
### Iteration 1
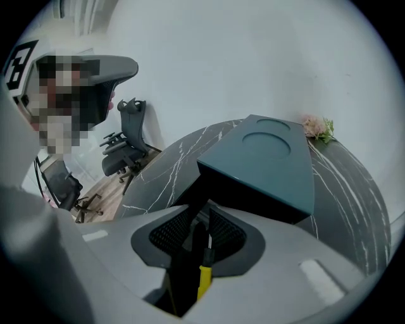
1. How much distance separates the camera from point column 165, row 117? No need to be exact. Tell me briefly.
87 centimeters.

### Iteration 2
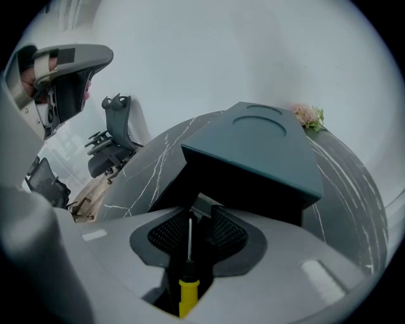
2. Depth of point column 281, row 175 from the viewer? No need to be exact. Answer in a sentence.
It's about 6 centimeters away.

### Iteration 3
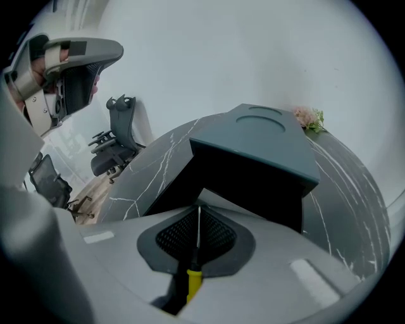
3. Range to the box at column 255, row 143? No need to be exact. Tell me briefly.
Looks like 10 centimeters.
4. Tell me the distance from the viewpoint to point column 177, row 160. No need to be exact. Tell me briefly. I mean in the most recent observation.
Roughly 20 centimeters.
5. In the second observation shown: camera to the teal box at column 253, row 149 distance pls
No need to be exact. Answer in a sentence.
That's 9 centimeters.

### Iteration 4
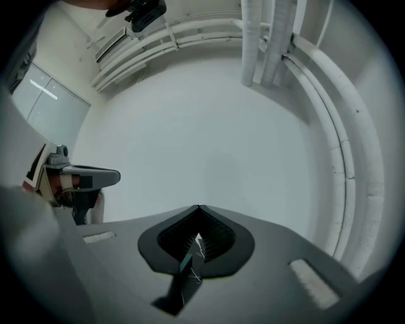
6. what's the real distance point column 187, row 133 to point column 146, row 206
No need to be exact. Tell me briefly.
approx 64 centimeters
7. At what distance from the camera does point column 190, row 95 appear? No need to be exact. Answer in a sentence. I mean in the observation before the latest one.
The depth is 54 centimeters.
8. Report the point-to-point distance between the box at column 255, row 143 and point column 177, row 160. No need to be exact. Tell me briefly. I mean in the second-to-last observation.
Somewhere around 15 centimeters.
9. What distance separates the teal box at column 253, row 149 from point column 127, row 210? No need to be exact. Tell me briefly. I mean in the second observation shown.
~19 centimeters
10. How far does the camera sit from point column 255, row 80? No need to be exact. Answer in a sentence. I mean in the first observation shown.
It's about 32 centimeters away.
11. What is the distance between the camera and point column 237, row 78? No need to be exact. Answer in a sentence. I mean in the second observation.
It's about 34 centimeters away.
